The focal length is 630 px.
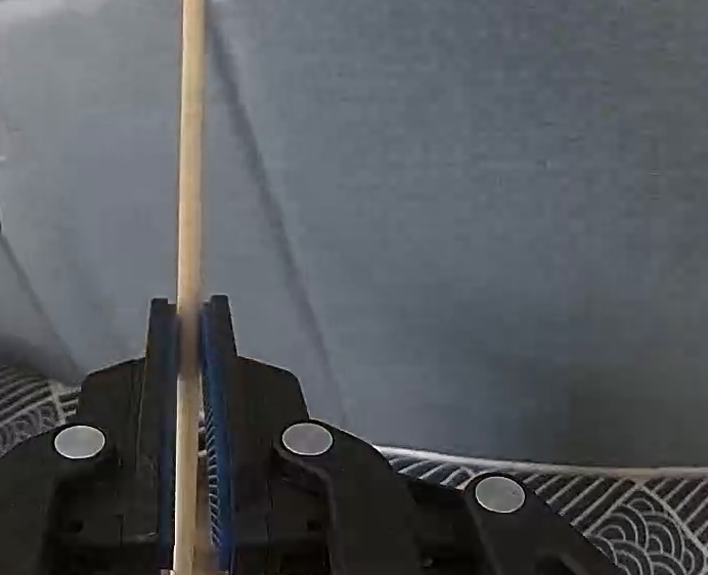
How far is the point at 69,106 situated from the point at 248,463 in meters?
0.230

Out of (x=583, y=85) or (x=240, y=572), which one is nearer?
(x=240, y=572)

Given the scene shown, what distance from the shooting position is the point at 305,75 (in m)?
0.216

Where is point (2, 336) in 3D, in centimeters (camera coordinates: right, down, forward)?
(-27.7, 4.8, 45.2)

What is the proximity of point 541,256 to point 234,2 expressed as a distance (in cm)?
15.5

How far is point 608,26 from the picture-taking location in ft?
0.579

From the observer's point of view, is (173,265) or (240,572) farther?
(173,265)

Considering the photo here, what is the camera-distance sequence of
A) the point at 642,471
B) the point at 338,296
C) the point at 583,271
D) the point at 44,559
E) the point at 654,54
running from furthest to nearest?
the point at 642,471, the point at 338,296, the point at 583,271, the point at 654,54, the point at 44,559

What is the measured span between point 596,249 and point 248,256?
6.21 inches

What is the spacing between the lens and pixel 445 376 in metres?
0.324

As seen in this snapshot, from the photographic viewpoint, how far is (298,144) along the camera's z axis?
0.239 meters

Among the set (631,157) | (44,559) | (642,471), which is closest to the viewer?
(44,559)

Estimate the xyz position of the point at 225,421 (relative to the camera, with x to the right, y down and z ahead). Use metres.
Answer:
(-0.018, 0.020, 0.090)

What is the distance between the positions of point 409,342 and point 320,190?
0.317 ft

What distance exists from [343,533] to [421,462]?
1.090 feet

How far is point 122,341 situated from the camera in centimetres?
39.0

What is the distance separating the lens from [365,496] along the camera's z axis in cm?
7.6

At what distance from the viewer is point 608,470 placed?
358 mm

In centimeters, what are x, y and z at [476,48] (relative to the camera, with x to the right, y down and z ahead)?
(4.3, -7.4, 19.3)

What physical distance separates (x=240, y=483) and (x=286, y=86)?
0.564ft

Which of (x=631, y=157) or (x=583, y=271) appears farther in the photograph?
(x=583, y=271)

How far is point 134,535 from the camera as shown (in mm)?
70

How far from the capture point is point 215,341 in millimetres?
108
